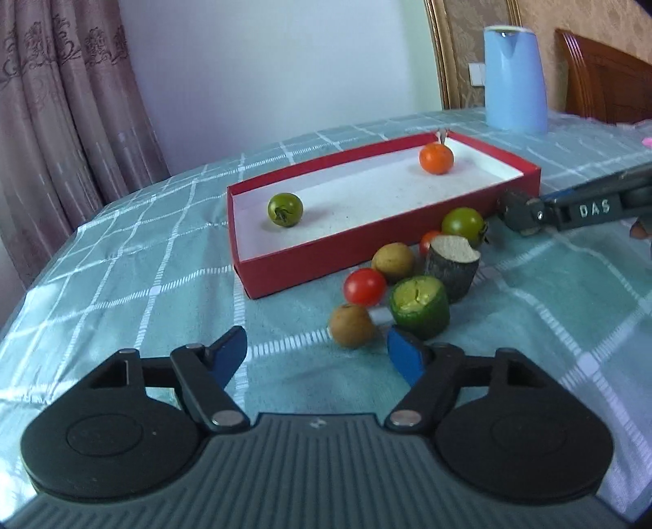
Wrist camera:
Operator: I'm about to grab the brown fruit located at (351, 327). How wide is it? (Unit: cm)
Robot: 2.3 cm.
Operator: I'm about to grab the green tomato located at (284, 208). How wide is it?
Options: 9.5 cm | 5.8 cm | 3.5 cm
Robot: 3.5 cm
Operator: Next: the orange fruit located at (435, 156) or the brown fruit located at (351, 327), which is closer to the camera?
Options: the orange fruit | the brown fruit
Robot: the brown fruit
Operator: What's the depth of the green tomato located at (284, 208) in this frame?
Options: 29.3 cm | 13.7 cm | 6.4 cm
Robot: 29.3 cm
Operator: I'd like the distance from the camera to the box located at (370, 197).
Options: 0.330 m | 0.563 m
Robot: 0.330 m
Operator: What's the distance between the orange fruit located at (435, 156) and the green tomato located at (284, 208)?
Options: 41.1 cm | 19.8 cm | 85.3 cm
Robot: 19.8 cm
